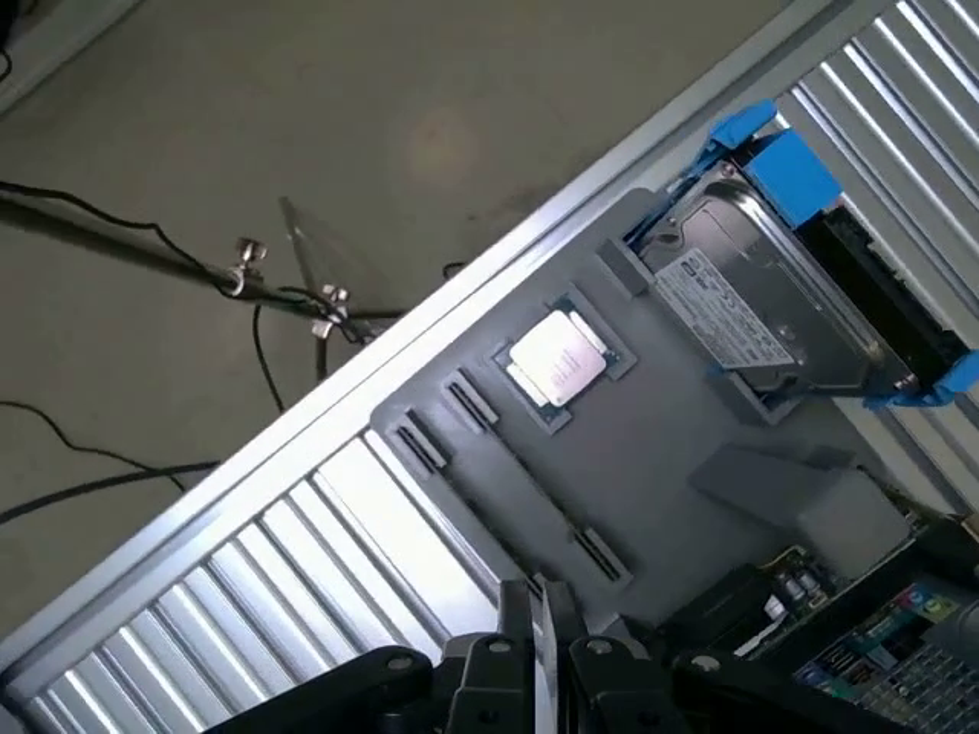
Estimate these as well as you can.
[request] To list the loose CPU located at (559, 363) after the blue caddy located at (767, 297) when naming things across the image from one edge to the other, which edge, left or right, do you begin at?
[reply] Right
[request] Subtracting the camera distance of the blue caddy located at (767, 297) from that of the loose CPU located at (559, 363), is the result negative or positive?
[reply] Positive
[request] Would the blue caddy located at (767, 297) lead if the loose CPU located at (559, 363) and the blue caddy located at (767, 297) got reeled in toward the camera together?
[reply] Yes
